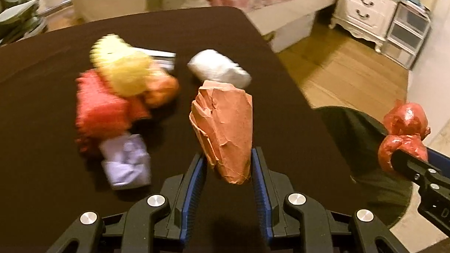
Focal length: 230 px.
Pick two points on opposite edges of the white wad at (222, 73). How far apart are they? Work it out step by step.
Physical size ~ 6.7 cm
Opposite edges: (193, 57), (247, 87)
Apparent size = sqrt((247 - 193)**2 + (87 - 57)**2) = 62 px
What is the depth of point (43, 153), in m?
0.169
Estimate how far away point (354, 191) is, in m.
0.163
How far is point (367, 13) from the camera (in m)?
1.490
